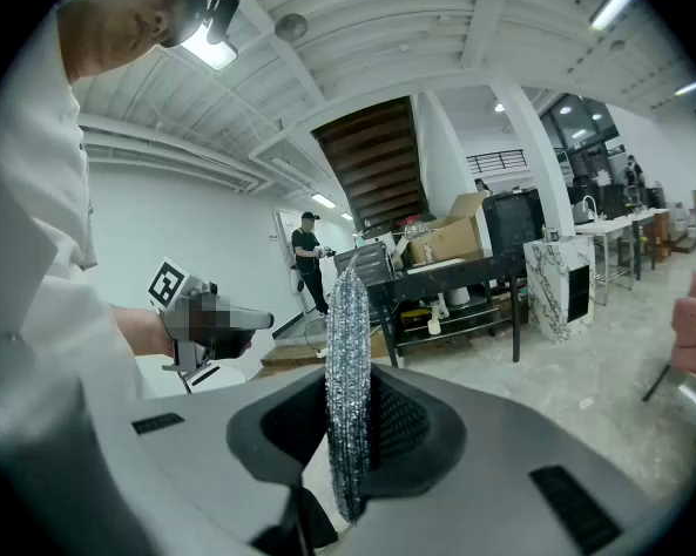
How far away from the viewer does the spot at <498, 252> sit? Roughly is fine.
Seen from the camera, the spot at <498, 252> lies at a depth of 1.0 m.

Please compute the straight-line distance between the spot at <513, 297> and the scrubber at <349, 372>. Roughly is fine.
The distance separating the spot at <513, 297> and the scrubber at <349, 372> is roughly 1.4 m.

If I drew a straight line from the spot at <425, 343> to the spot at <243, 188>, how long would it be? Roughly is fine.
Taking depth into account, the spot at <425, 343> and the spot at <243, 188> are 3.0 m apart.

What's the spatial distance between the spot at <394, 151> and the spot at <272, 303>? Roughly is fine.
The 3D distance between the spot at <394, 151> and the spot at <272, 303> comes to 2.8 m.

